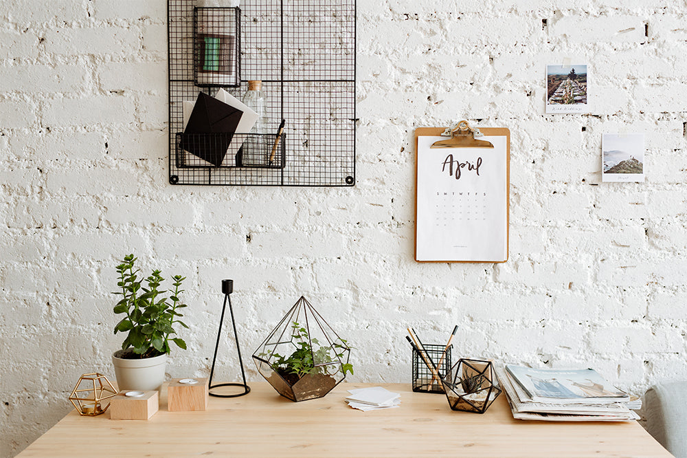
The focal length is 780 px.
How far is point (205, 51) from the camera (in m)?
1.801
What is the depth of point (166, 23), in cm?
183.9
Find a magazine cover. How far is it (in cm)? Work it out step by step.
Location: (563, 384)
Edges: (505, 368), (626, 395)
Apparent size = sqrt((626 - 505)^2 + (395 - 368)^2) = 124 px
Physical size: about 26.2 cm
Distance from the camera = focal length * physical size / apparent size = 780 * 26.2 / 124 = 164.8 cm
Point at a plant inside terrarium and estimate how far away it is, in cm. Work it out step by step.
Location: (308, 357)
Edges: (259, 355), (352, 364)
Apparent size = sqrt((352 - 259)^2 + (364 - 355)^2) = 93 px
Physical size: about 19.9 cm
Distance from the camera = focal length * physical size / apparent size = 780 * 19.9 / 93 = 166.9 cm
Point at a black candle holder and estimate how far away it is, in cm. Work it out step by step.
Location: (244, 386)
Edges: (227, 280), (228, 397)
Apparent size = sqrt((228 - 227)^2 + (397 - 280)^2) = 117 px
Physical size: about 25.5 cm
Distance from the camera = focal length * physical size / apparent size = 780 * 25.5 / 117 = 170.0 cm
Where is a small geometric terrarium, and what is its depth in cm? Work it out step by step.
Location: (303, 355)
Edges: (298, 300), (308, 399)
Apparent size = sqrt((308 - 298)^2 + (399 - 300)^2) = 100 px
Physical size: about 21.4 cm
Distance from the camera = focal length * physical size / apparent size = 780 * 21.4 / 100 = 166.9 cm
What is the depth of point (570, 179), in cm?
183.1
